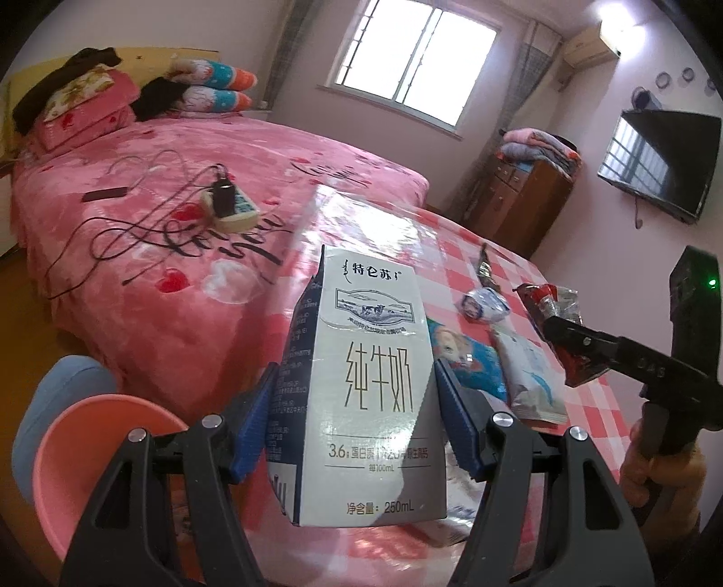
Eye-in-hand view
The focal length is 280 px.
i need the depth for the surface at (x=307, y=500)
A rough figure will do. That's 3 inches.
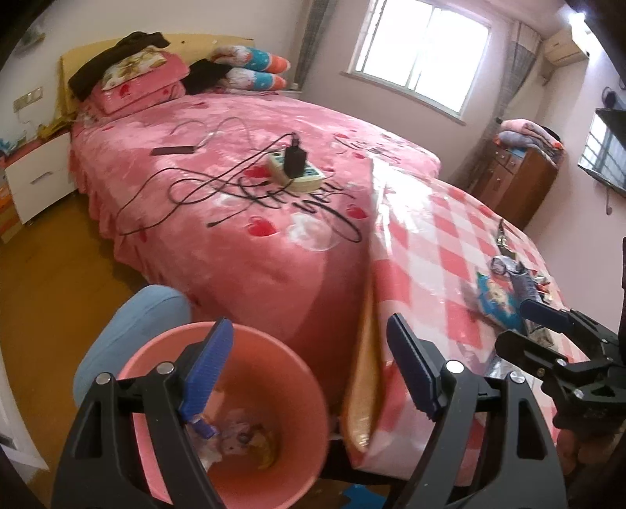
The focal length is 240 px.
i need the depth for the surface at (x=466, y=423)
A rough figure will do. That's 2 inches.
